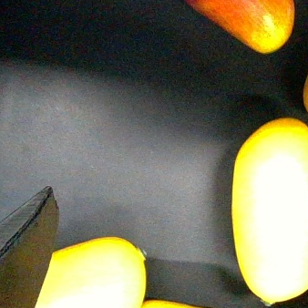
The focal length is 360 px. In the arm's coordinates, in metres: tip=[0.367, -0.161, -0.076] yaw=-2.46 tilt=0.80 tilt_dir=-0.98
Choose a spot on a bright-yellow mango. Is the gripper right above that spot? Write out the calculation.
Bright-yellow mango: pixel (280, 208)
Going straight down, the gripper lands at: (156, 208)
Gap right in the image ≈ 0.074 m
Gap up in the image ≈ 0.001 m
Image right, in the arm's axes = (cos(yaw), sin(yaw)) = (cos(-2.46), sin(-2.46)) = (-0.777, -0.630)
Image up, in the arm's axes = (-sin(yaw), cos(yaw)) = (0.630, -0.777)
Move = gap right * image right + gap up * image up = 0.074 * (-0.777, -0.630) + 0.001 * (0.630, -0.777) = (-0.057, -0.047) m
Target = tip + move = (0.367, -0.161) + (-0.057, -0.047) = (0.310, -0.208) m
Length of the move = sqrt((-0.057)^2 + (-0.047)^2) = 0.074 m
Lined up (within 0.02 m)? 0.074 >= 0.02, so no
